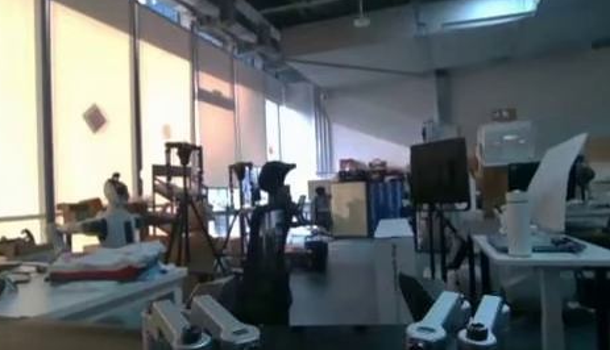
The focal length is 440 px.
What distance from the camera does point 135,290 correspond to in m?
1.20

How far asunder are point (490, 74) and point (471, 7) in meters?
1.69

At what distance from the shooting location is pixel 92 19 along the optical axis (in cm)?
490.1

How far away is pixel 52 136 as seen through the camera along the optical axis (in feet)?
14.33

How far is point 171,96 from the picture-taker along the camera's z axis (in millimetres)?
6099

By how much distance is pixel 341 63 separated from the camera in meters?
8.03

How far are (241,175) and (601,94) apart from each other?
659.2cm

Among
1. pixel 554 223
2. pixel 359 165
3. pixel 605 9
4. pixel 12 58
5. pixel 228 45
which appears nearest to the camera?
pixel 554 223

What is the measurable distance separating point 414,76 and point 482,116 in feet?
4.71

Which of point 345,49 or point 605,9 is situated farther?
point 345,49

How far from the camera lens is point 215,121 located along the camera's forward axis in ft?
22.82

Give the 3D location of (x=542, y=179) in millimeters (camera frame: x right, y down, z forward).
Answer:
(1430, 28, 2628)

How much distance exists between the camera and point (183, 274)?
141.4 centimetres

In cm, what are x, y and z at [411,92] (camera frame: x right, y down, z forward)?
(200.2, -154.4, 821.9)

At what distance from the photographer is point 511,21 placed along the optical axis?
6.52 m

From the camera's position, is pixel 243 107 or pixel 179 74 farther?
pixel 243 107

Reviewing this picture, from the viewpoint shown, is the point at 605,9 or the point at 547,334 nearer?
the point at 547,334

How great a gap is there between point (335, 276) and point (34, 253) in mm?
2985

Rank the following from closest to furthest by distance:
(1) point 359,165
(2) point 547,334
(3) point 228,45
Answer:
1. (2) point 547,334
2. (3) point 228,45
3. (1) point 359,165

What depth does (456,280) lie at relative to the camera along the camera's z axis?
12.018ft

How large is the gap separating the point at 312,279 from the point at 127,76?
131.45 inches

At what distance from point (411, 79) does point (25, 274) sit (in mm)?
7717

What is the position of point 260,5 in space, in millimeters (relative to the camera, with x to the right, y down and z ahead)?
(-695, -2615, 6746)
